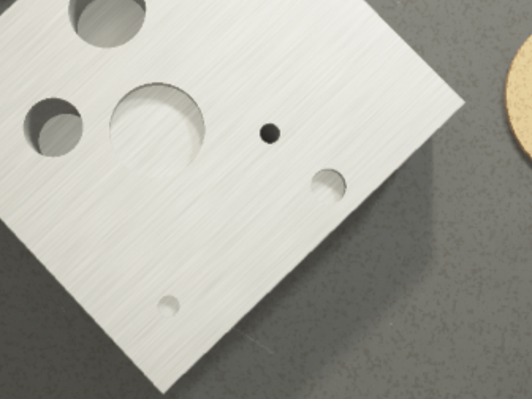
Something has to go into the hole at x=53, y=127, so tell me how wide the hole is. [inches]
roughly 1.0 in

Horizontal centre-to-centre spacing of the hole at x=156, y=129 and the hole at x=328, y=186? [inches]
roughly 3.1 in

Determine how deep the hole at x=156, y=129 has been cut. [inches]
roughly 0.3 in

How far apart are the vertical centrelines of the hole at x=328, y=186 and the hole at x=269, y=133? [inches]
roughly 1.3 in

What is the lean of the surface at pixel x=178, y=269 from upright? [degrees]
roughly 90°

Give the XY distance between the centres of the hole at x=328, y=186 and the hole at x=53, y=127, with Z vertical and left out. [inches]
roughly 4.8 in

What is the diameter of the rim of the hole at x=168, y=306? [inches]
roughly 0.4 in

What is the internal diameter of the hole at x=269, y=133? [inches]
roughly 0.4 in

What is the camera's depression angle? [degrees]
roughly 84°

